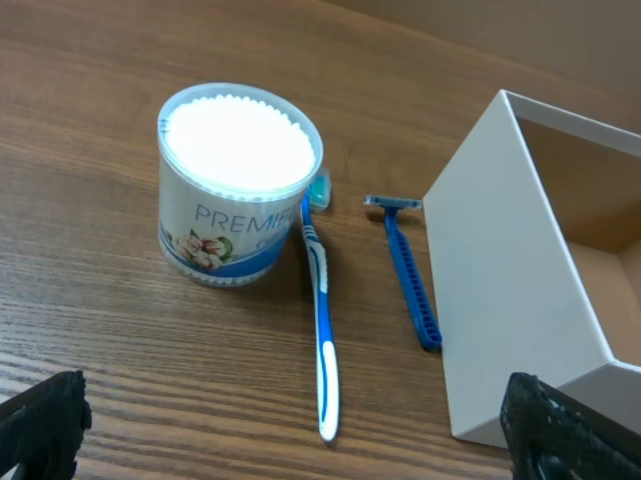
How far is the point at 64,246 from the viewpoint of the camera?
0.762ft

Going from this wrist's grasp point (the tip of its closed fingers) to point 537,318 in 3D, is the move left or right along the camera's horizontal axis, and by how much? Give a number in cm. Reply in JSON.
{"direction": "right", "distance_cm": 10.1}

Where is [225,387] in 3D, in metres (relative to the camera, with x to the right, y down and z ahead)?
(-0.048, 0.074, 0.214)

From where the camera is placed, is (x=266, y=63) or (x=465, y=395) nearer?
(x=465, y=395)

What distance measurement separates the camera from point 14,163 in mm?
255

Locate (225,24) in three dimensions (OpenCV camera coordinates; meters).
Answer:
(-0.097, -0.219, 0.435)

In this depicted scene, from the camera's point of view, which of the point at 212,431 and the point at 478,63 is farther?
the point at 478,63

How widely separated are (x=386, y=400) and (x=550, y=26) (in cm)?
56.2

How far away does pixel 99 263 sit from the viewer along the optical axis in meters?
0.23

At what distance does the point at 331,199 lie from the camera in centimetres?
32.2

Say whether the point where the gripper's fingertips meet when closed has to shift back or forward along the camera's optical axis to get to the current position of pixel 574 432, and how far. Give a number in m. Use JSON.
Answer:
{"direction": "back", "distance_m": 0.022}

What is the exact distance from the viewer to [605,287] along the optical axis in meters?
0.35

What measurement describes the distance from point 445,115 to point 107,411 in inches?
15.80

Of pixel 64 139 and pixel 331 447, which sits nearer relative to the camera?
pixel 331 447

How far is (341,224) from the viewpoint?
0.31 metres

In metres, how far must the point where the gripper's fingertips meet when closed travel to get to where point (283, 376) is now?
0.14

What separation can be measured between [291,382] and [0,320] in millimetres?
146

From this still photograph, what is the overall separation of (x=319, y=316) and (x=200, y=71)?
253 millimetres

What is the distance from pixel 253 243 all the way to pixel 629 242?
0.33m

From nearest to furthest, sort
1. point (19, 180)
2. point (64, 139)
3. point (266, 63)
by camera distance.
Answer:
point (19, 180) < point (64, 139) < point (266, 63)

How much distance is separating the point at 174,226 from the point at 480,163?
0.617 feet

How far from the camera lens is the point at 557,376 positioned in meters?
0.17

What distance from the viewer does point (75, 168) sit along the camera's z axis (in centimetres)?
26.7

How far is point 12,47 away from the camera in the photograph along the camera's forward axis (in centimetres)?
31.9

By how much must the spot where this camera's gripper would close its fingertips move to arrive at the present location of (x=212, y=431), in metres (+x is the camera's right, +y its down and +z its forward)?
(-0.044, 0.056, 0.104)

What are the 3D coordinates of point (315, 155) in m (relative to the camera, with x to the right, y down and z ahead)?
(-0.003, -0.042, 0.218)

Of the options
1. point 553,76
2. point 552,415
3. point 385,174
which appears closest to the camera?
point 552,415
